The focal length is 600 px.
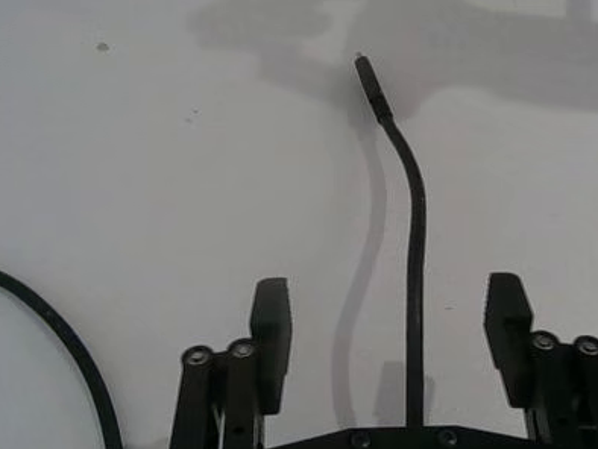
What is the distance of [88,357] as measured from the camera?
20.3cm

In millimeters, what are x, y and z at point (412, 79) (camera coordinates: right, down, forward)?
(53, -67, 278)

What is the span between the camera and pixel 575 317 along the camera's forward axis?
0.691 feet

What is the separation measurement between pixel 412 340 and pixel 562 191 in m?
0.098

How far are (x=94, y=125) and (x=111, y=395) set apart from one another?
0.387ft

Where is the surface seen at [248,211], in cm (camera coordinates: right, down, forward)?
(-1.9, -0.5, 23.8)

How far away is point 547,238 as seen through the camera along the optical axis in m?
0.229

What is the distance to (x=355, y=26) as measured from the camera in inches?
11.74

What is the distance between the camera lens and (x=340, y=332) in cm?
20.6

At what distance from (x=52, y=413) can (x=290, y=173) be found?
0.403ft

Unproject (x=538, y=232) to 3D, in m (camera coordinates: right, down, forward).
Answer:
(0.096, 0.003, 0.231)

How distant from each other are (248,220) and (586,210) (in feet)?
0.455

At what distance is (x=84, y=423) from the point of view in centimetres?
19.3

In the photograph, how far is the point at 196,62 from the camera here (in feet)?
0.940

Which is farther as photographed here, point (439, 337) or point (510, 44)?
point (510, 44)

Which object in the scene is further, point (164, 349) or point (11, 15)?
point (11, 15)

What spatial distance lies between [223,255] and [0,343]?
0.078 meters

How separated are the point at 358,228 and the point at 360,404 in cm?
7.1

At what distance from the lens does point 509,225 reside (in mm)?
233

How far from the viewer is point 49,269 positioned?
0.221 meters
